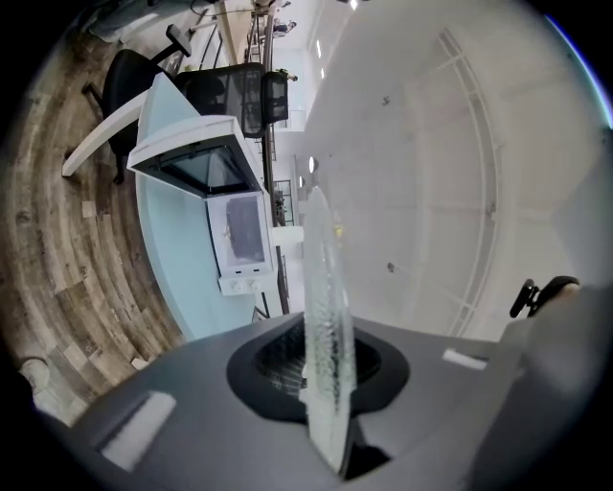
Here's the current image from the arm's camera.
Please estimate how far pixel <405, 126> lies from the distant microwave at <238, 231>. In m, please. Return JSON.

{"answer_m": 3.4}

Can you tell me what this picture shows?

A fisheye view, turned on its side, shows a gripper with a clear glass plate in front of it, a white microwave on a pale blue table, an office chair and a wood-look floor.

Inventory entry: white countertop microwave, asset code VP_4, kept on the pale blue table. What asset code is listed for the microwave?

The microwave's asset code is VP_4.

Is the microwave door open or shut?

The microwave door is open.

